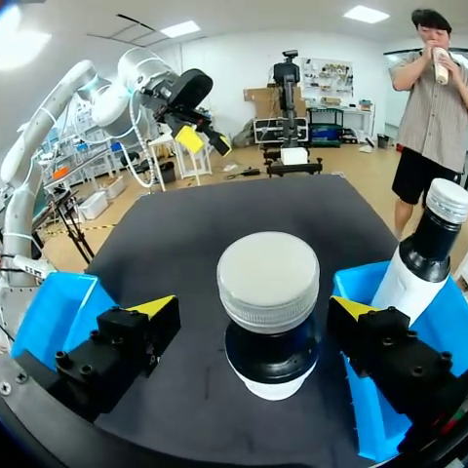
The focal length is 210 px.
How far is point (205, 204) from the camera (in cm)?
52.8
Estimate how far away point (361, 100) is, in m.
3.52
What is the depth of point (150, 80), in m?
0.27
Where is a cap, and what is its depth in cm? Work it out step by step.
Location: (268, 270)
Opposite edges: (217, 283), (318, 283)
Span in pixels = 318 - 217 = 101 px
Real span: about 3.7 cm
Depth = focal length * real span / span in pixels = 210 * 3.7 / 101 = 7.7 cm
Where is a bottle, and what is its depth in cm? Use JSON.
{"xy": [417, 272], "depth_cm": 13.3}
